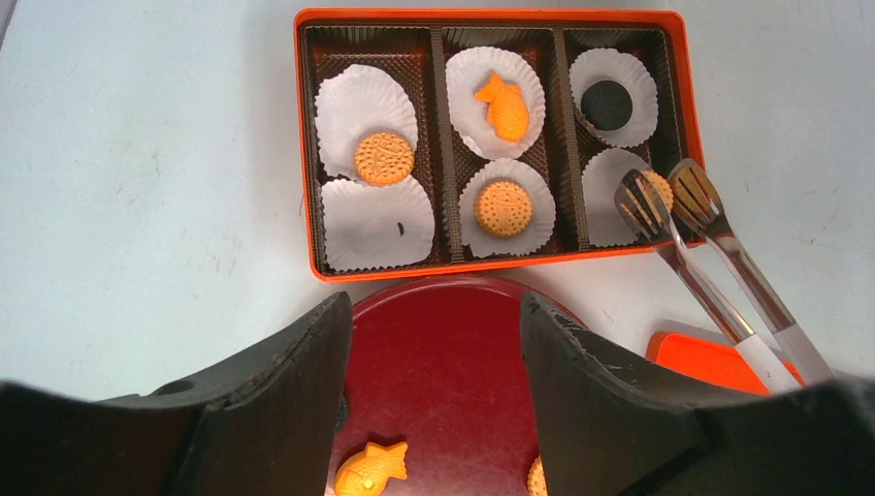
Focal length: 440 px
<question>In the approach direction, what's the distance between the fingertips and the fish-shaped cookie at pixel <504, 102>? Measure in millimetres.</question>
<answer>That'd be 258 mm.</answer>
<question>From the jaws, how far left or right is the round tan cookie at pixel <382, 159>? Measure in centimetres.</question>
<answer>About 4.4 cm to the left.</answer>
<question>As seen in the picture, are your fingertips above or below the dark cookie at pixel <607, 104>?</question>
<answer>The fingertips appear below the dark cookie at pixel <607, 104> in the picture.</answer>
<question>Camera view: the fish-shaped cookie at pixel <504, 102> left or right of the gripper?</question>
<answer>The fish-shaped cookie at pixel <504, 102>? right.</answer>
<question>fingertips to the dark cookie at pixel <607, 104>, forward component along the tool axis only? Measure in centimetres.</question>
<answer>I'd say 27.3 cm.</answer>
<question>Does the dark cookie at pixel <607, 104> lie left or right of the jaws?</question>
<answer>Going by the photo, right.</answer>
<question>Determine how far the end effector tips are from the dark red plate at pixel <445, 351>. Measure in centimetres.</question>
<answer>22.8 cm from the fingertips.</answer>
